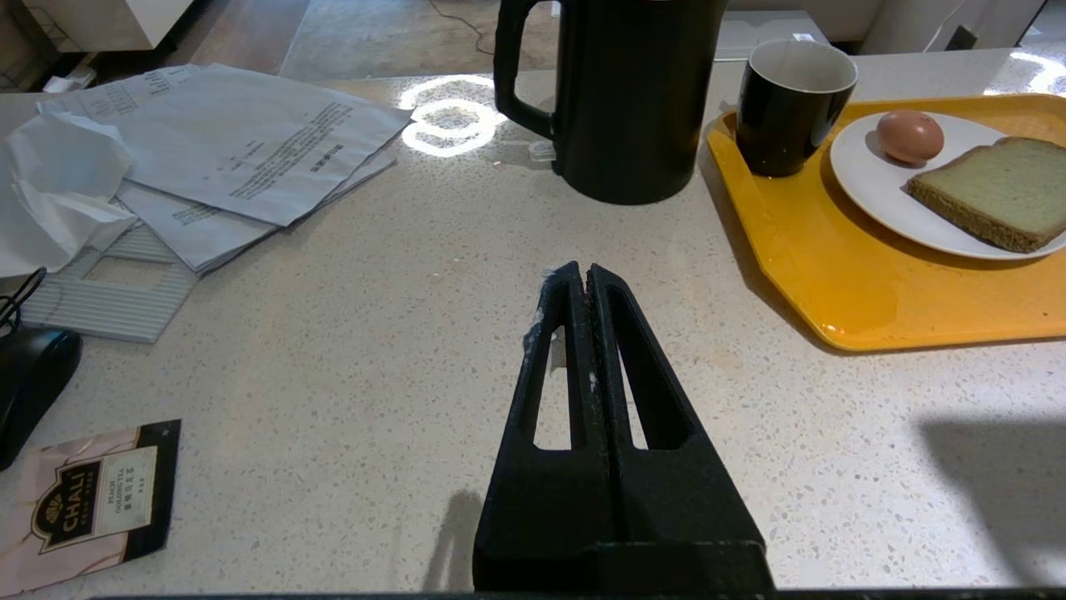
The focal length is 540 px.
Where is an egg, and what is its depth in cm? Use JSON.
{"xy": [909, 130], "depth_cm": 48.8}
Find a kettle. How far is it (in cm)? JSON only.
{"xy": [620, 127], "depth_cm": 44.2}
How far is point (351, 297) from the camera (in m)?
0.435
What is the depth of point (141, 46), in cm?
224.5
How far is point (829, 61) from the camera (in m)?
0.471
